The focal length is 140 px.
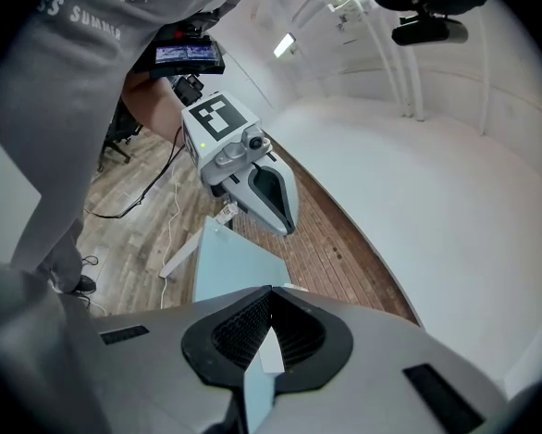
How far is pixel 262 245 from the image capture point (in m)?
1.438

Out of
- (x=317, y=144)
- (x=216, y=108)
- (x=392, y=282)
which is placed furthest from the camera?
(x=317, y=144)

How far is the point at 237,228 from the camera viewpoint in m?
1.907

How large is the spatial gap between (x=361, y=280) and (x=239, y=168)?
0.961 metres

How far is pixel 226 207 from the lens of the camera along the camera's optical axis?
628 millimetres

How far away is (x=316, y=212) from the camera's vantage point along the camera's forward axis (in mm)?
1250

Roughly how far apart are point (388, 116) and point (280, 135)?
1.838 meters

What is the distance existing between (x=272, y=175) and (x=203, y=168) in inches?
3.50

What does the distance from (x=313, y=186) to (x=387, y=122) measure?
1.112m

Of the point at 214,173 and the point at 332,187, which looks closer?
the point at 214,173

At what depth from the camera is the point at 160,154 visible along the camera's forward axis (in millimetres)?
1570

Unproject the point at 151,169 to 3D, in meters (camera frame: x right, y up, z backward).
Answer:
(-1.415, 0.560, -1.319)

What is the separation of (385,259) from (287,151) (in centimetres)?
186.9

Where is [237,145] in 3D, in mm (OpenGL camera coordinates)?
(-41, 88, -159)

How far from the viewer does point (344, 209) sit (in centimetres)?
95.2

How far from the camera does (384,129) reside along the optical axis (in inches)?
41.70

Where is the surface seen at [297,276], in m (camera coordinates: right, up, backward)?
(0.205, -0.463, -1.035)

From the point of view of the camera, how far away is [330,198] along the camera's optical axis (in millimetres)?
1230

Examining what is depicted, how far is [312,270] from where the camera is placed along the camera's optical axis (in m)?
0.991

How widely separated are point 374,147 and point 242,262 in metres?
1.442

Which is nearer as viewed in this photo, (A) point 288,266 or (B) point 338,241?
(B) point 338,241

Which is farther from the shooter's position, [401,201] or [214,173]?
[401,201]

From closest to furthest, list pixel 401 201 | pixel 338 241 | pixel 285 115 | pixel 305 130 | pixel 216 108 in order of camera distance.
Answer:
pixel 216 108
pixel 401 201
pixel 338 241
pixel 305 130
pixel 285 115
